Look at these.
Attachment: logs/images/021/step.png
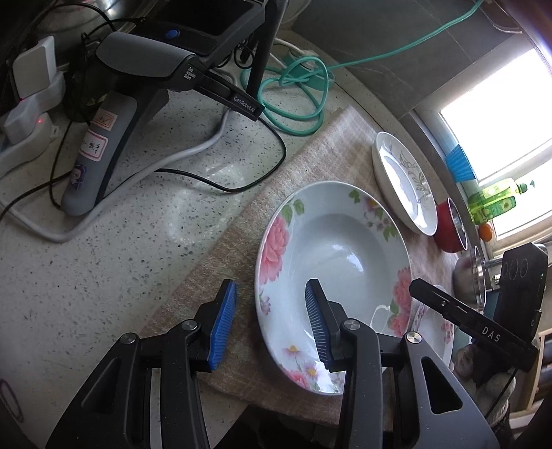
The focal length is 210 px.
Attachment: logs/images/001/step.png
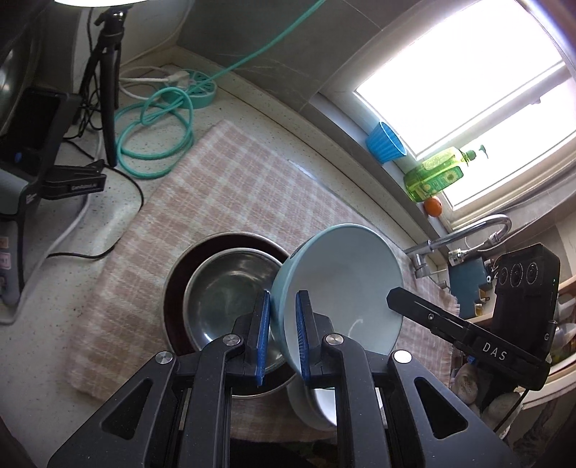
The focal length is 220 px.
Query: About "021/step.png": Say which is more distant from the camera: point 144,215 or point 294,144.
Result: The more distant is point 294,144.
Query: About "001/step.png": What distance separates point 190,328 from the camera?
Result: It's about 142 millimeters away.
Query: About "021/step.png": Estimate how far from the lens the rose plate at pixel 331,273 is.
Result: Roughly 184 millimeters from the viewpoint.
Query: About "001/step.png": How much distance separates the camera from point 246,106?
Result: Roughly 436 millimeters.
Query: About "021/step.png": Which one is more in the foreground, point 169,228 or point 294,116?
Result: Point 169,228, I think.
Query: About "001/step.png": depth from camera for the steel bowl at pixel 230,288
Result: It's about 181 millimeters away.
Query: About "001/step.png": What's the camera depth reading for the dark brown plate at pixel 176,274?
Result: I'd estimate 148 millimeters.
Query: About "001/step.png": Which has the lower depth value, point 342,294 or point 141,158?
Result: Point 342,294 is closer to the camera.
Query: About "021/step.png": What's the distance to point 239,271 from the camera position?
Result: The depth is 145 millimeters.
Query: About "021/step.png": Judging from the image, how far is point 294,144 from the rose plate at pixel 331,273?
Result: 169 millimeters
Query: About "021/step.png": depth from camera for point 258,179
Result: It's roughly 214 millimeters from the lens.
